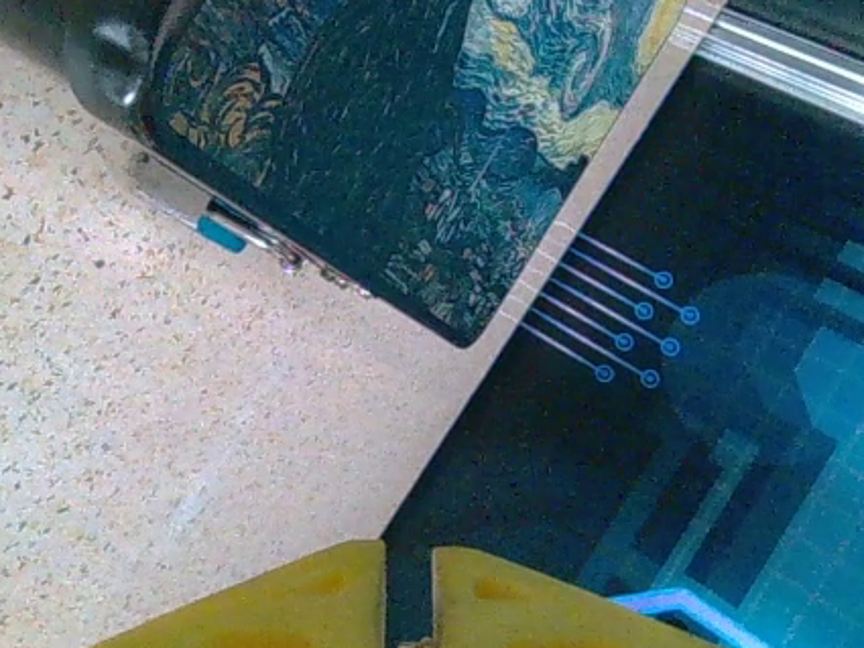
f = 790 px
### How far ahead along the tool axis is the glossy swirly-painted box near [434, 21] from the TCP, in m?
0.111 metres.

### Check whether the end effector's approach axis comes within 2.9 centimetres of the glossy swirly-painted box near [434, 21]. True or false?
False.

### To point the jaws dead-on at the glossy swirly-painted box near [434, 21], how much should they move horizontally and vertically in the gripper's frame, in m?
0.005 metres right, then 0.048 metres up.

